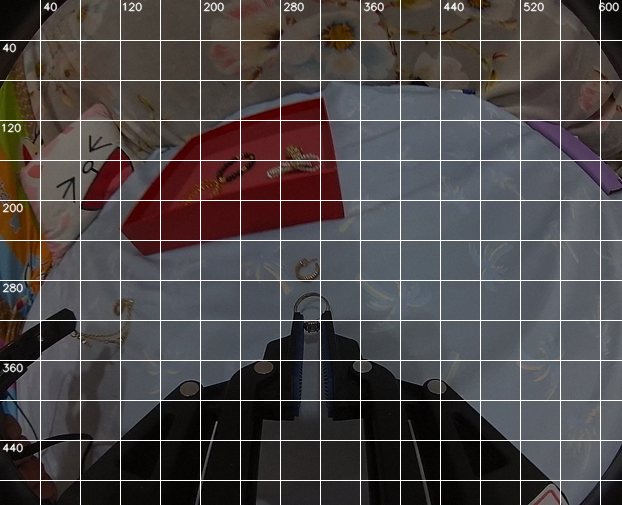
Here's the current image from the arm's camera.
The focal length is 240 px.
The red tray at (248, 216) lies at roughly 7.8 inches from the camera.
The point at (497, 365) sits 3.9 inches from the camera.
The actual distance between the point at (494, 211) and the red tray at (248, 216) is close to 8.8 inches.
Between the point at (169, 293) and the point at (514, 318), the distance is 10.8 inches.
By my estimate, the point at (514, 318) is 4.4 inches from the camera.
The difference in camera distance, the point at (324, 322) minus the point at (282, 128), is -9.4 inches.
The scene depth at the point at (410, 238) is 6.8 inches.
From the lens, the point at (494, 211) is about 6.8 inches away.
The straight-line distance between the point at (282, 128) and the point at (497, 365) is 16.1 inches.
